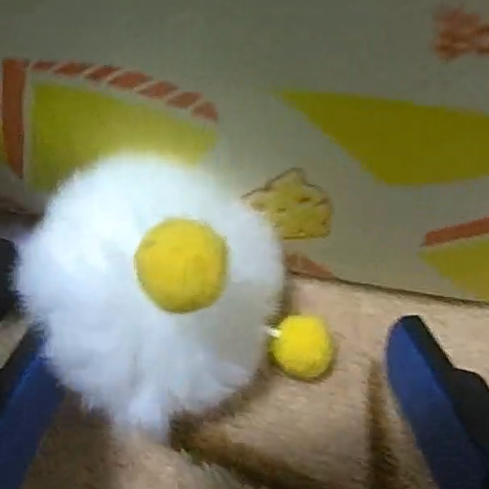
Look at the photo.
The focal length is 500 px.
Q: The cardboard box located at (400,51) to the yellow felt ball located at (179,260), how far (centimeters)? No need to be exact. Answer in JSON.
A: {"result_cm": 5}
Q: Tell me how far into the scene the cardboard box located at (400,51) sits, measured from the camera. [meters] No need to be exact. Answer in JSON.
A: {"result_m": 0.07}
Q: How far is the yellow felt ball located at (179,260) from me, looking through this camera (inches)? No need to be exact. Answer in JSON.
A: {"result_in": 3}
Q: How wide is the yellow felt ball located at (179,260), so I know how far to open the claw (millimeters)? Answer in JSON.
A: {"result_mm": 15}
